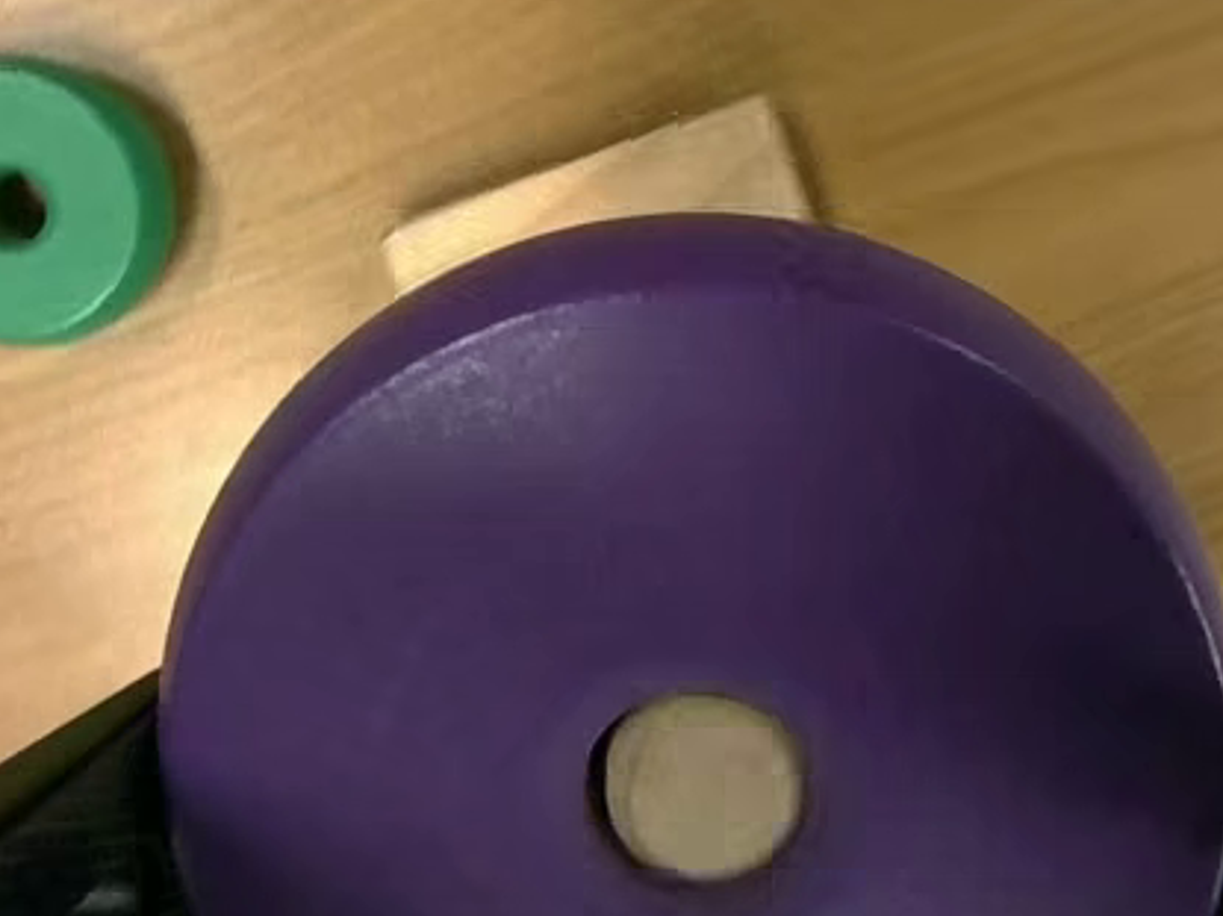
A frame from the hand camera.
> What's the minimum gripper opening that fits around the peg near (705,787)?
about 1.3 cm
